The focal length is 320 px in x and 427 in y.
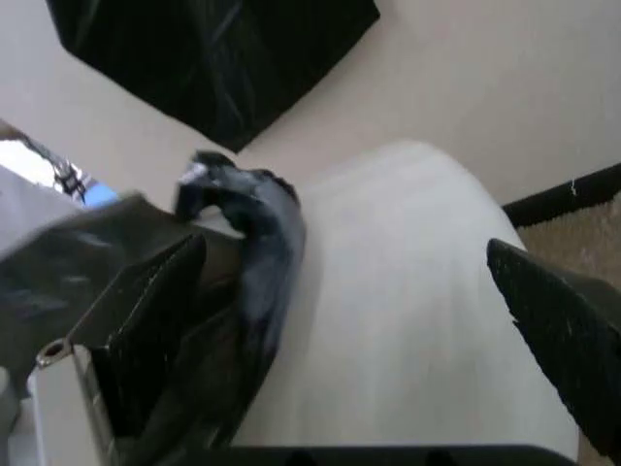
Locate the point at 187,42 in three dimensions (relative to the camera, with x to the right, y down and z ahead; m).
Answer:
(-0.149, -0.180, 0.391)

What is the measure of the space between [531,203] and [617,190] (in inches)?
4.09

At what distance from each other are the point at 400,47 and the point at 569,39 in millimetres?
176

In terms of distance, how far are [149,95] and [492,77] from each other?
45.4 cm

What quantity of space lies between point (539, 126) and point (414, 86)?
0.175 meters

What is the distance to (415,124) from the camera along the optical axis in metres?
0.457

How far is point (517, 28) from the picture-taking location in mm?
339

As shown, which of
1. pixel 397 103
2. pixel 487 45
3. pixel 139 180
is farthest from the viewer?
pixel 139 180

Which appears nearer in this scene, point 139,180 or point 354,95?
point 354,95

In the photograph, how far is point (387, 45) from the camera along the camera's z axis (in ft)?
1.252

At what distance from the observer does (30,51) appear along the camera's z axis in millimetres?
500

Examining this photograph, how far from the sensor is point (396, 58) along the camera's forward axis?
39.2 centimetres

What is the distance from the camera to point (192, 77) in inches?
16.85

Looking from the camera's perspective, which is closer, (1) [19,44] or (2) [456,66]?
(2) [456,66]

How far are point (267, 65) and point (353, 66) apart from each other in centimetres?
11.2

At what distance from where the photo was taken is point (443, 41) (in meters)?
0.365

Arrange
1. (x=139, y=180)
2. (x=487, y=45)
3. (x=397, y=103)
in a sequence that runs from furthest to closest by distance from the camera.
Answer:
(x=139, y=180)
(x=397, y=103)
(x=487, y=45)

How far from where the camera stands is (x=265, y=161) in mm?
578

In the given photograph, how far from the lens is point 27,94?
1.877 feet

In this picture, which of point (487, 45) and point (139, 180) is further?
point (139, 180)

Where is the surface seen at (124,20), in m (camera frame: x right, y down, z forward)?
(-0.217, -0.190, 0.371)

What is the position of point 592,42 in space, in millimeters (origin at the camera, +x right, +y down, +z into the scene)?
(307, -154, 335)

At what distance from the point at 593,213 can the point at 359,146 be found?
0.370 meters
